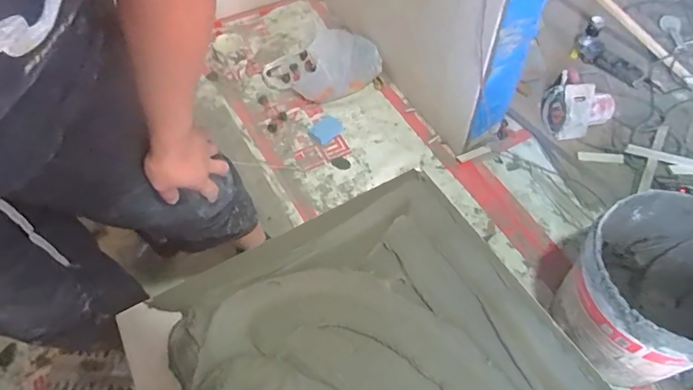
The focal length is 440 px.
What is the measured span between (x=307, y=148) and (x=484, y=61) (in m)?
0.607

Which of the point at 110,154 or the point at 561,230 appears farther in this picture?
the point at 561,230

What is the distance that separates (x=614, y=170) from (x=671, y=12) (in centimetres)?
89.2

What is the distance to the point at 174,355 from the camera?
0.676 meters

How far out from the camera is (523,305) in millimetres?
694

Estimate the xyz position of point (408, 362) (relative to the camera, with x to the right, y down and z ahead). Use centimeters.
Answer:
(9.4, 25.2, 66.5)

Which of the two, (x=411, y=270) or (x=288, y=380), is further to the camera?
(x=411, y=270)

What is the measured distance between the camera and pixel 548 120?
1.403m

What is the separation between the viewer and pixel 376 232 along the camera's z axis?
0.784 m

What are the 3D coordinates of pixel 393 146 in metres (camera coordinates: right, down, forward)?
(0.152, -0.155, 1.411)

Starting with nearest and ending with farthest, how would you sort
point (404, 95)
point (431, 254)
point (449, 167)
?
point (431, 254)
point (449, 167)
point (404, 95)

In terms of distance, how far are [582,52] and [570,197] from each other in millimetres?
622

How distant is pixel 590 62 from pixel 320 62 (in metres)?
0.952

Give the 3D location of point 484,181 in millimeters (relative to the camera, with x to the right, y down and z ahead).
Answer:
(419, -42, 1338)

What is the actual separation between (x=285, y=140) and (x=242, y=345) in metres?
0.904

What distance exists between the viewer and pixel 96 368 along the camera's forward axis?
103.9 centimetres

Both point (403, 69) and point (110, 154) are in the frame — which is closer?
point (110, 154)

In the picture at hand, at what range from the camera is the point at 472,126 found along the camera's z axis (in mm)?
1272

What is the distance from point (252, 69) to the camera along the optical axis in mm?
1638

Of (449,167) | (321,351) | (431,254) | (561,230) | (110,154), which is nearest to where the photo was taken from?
(110,154)

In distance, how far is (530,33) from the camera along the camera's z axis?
3.641 feet

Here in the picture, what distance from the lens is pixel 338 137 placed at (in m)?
1.454

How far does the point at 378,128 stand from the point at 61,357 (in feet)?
3.500
